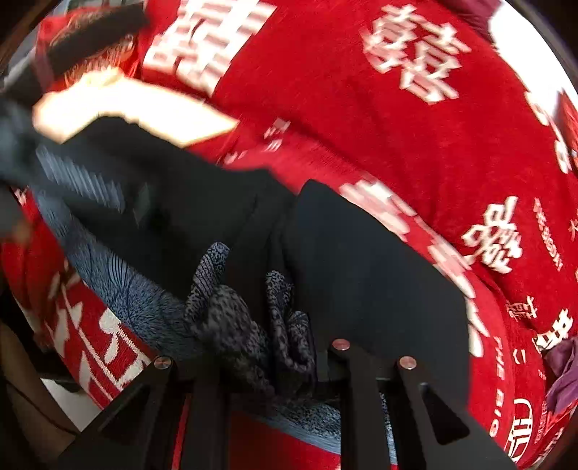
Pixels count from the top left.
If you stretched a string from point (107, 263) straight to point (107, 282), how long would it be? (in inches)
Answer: Roughly 0.6 in
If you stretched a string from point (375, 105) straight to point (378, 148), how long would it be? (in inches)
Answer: Roughly 3.4 in
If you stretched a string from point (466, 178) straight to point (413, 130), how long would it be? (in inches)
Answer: Roughly 5.7 in
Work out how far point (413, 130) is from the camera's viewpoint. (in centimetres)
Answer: Roughly 31.9 cm
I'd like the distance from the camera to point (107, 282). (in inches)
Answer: Roughly 4.3 in
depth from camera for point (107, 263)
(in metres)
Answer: Roughly 0.117 m
